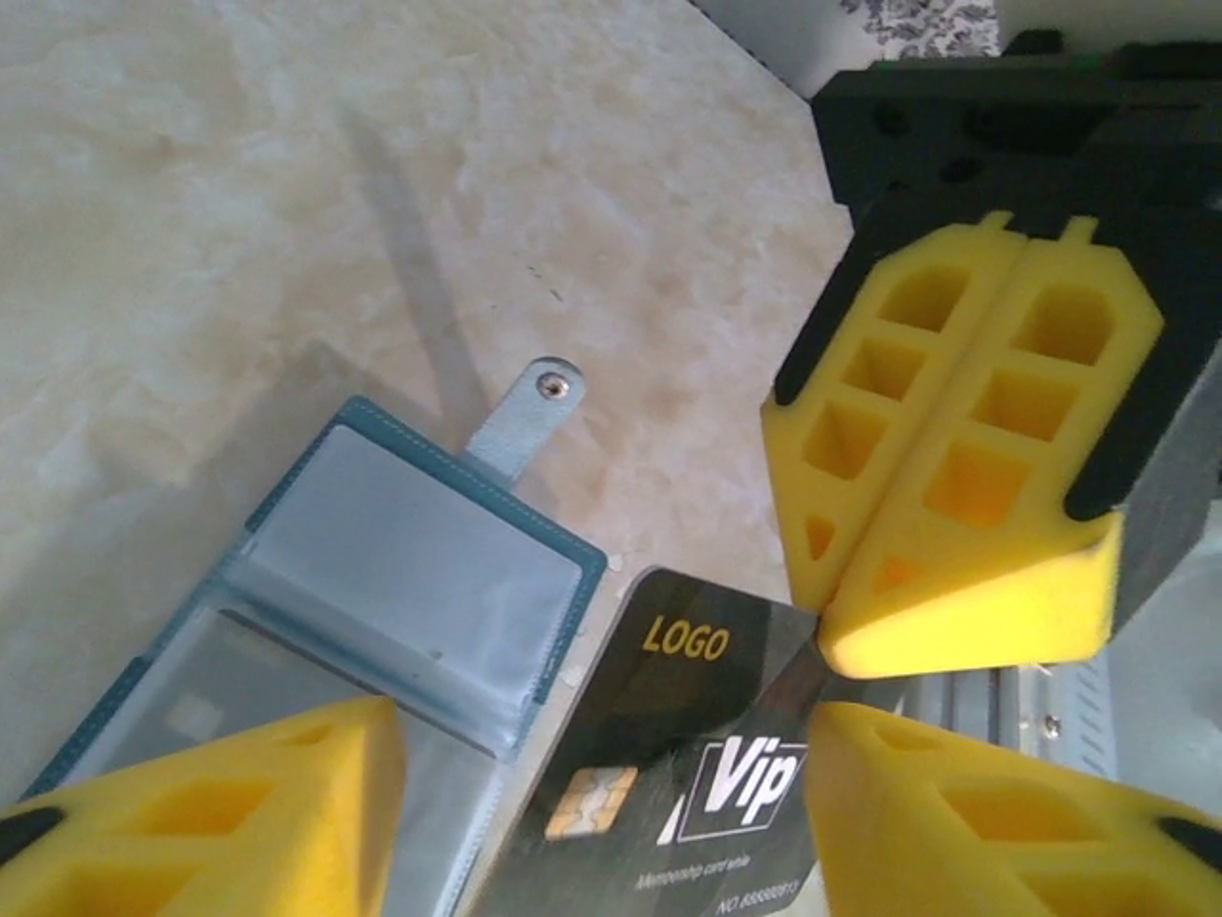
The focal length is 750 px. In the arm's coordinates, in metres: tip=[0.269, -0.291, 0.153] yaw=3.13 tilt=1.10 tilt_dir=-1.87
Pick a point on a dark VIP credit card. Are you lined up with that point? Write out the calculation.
Dark VIP credit card: pixel (663, 810)
Where the gripper would land if it went straight down: (604, 739)
Error right in the picture ≈ 0.007 m
Error up in the picture ≈ -0.008 m
Picture right, in the arm's axes = (cos(yaw), sin(yaw)) = (cos(3.13), sin(3.13)) = (-1.000, 0.012)
Picture up, in the arm's axes = (-sin(yaw), cos(yaw)) = (-0.012, -1.000)
Move = error right · picture right + error up · picture up = 0.007 · (-1.000, 0.012) + (-0.008) · (-0.012, -1.000) = (-0.007, 0.008) m
New position = tip + move = (0.269, -0.291) + (-0.007, 0.008) = (0.262, -0.283) m
Distance to move = √((-0.007)² + 0.008²) = 0.011 m
Lined up (within 0.02 m)? 0.011 < 0.02, so yes
